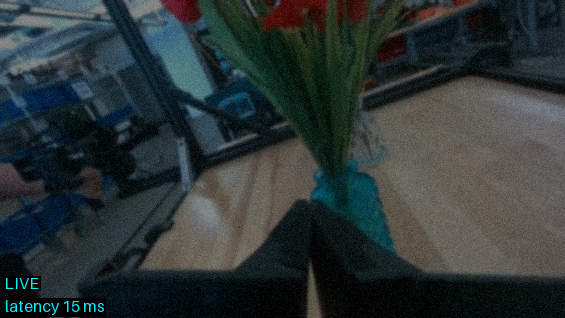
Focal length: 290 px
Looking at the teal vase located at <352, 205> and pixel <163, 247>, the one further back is pixel <163, 247>.
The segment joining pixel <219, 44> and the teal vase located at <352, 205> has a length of 0.15 m.
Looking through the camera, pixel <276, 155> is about 0.69 m away.
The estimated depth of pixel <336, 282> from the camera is 0.07 m.
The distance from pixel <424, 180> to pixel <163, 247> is 0.43 m.
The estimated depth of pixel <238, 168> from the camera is 0.71 m.
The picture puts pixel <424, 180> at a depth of 0.39 m.
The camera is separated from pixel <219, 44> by 0.20 m.
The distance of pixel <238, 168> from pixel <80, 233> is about 3.54 m.
